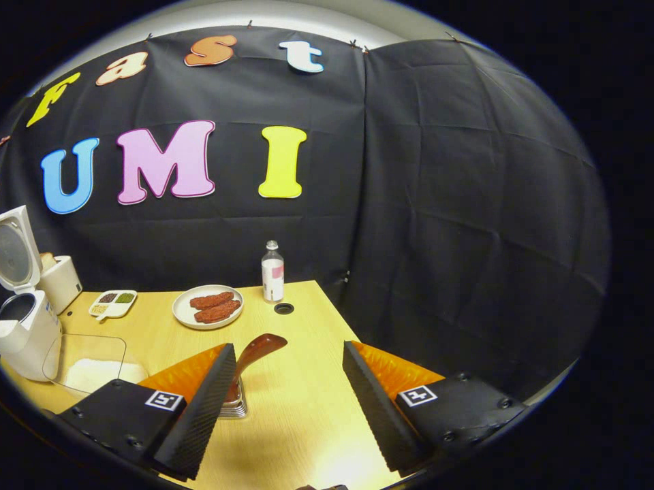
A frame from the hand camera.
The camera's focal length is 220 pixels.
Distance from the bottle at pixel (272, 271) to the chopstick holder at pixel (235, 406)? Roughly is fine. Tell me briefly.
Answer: Estimated: 398 millimeters.
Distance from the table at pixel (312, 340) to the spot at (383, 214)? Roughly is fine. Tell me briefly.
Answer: Estimated: 612 millimeters.
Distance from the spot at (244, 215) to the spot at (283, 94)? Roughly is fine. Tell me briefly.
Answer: Estimated: 575 millimeters.
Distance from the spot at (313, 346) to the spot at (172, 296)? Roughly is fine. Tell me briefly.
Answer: Estimated: 475 millimeters.
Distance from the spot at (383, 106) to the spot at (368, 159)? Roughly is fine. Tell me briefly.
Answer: Estimated: 302 millimeters.
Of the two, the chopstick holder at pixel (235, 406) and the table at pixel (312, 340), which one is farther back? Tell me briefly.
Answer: The table, it's more distant.
